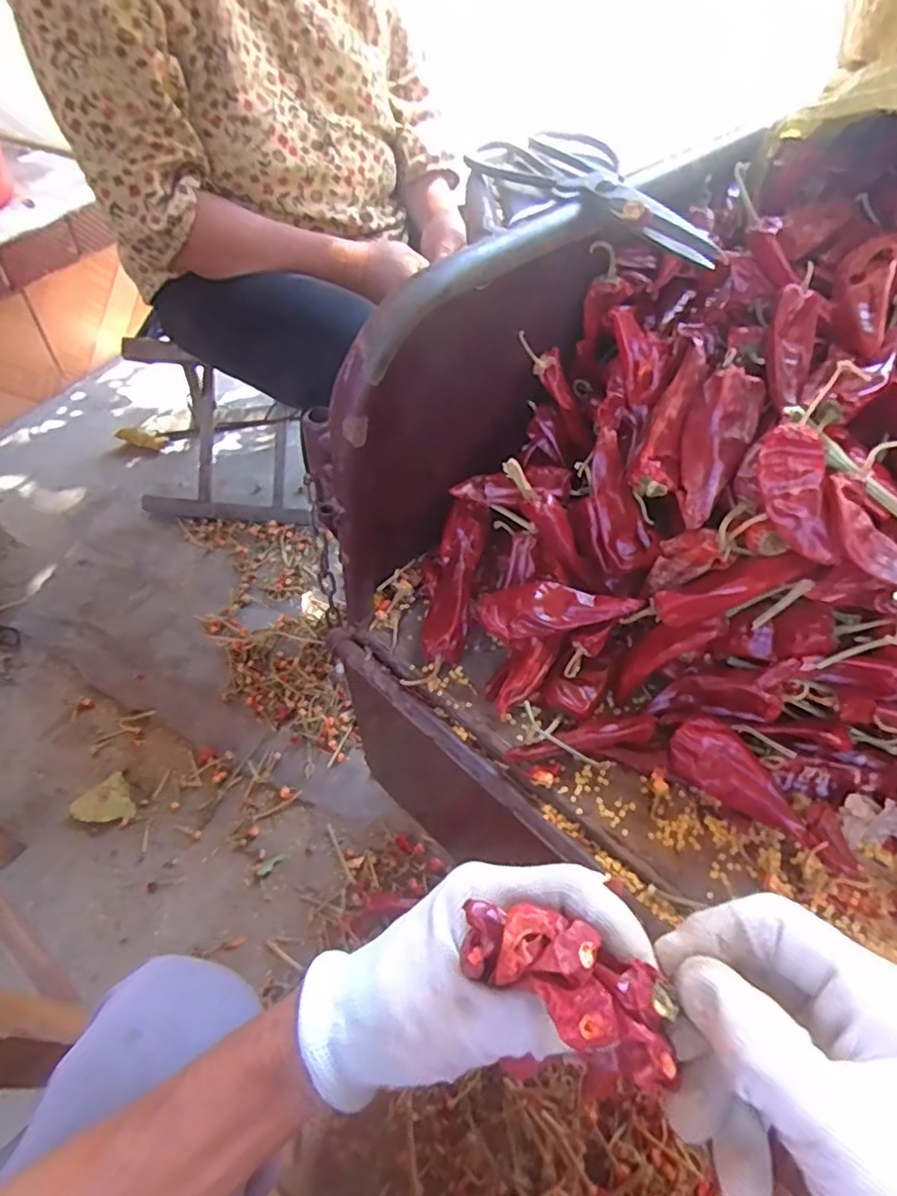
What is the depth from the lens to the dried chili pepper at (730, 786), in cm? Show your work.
Opposite edges: (669, 748), (808, 835)
Actual span across the view ≈ 9.5 cm
Apparent span = √((808 - 669)² + (835 - 748)²) = 164 px
Focal length ≈ 630 px
Depth = focal length × actual span / apparent span = 630 × 9.5 / 164 = 36.5 cm
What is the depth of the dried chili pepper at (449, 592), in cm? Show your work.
Opposite edges: (467, 499), (432, 663)
Actual span across the view ≈ 11.7 cm
Apparent span = √((467 - 432)² + (663 - 499)²) = 168 px
Depth = focal length × actual span / apparent span = 630 × 11.7 / 168 = 43.9 cm
